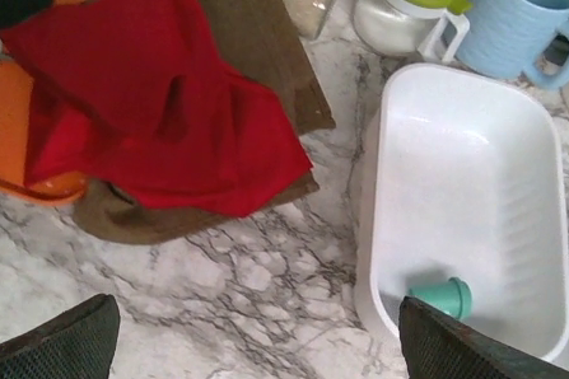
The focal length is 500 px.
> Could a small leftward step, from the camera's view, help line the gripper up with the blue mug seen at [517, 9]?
no
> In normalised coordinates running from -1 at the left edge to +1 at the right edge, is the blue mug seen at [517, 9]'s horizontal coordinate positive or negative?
positive
